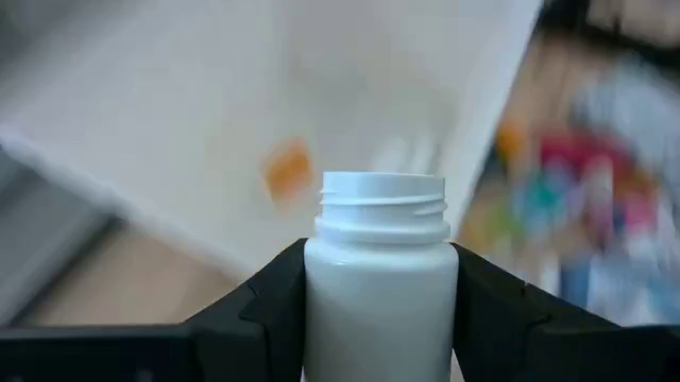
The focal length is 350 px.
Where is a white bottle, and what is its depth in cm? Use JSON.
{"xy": [379, 281], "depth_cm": 7.4}
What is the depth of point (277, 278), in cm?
7.6
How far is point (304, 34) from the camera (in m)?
0.49
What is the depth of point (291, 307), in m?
0.07
